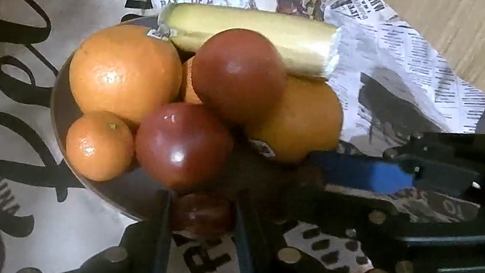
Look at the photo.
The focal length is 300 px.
To stop the small orange near x=101, y=143 from being pushed sideways into the small dark brownish-red fruit near x=238, y=69, which side of the small orange near x=101, y=143 should a stopper go on, right or left, as the camera sees it?
a) left b) right

b)

Asked which side of the small dark brownish-red fruit near x=238, y=69 the small orange near x=101, y=143 is on, which answer would be a lie, right or left?
a) right b) left

a)

